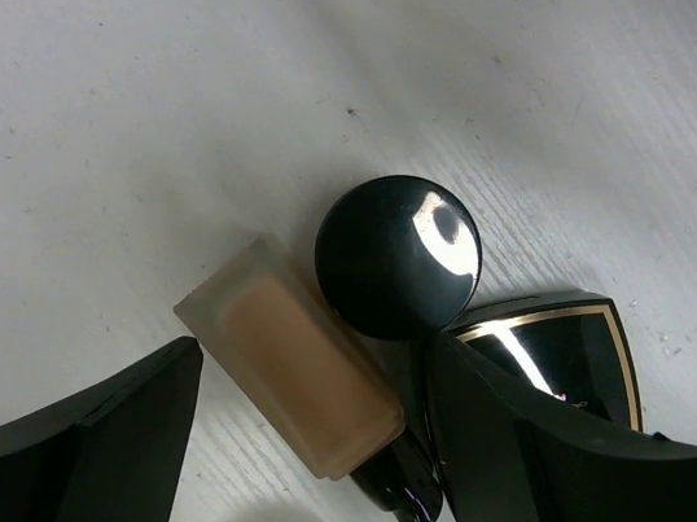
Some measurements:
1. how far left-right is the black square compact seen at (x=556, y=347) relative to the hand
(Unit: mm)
Right by 72 mm
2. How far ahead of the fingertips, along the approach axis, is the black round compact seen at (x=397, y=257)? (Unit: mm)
Approximately 10 mm
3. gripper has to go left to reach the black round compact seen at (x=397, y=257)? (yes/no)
No
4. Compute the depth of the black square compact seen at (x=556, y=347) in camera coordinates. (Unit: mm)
Approximately 152 mm
